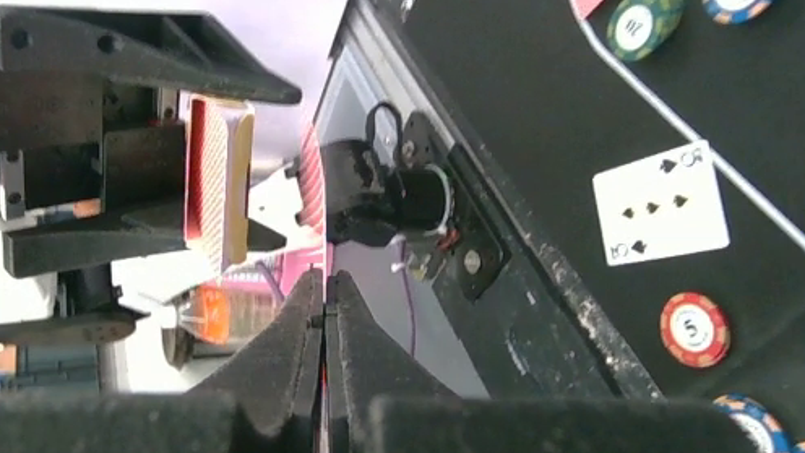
<question>Would the red chip seen at (695, 330) go between two walls 15 millimeters apart?</question>
<answer>no</answer>
<question>Find the distance between the red chip seen at (695, 330) and the camera. (in mm) A rough figure will do.</question>
<answer>362 millimeters</answer>
<question>What depth would a depth sensor at the camera report for the playing card seen at (659, 203), in mm? A rough figure will do.</question>
<answer>398 millimeters</answer>
